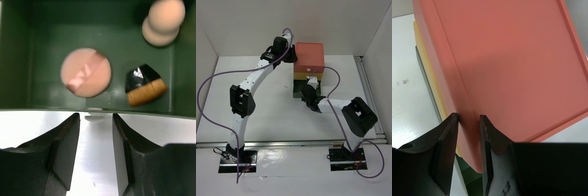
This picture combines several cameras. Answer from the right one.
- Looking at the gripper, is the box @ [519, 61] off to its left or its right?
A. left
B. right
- B.
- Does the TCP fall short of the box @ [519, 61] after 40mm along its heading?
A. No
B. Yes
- B.
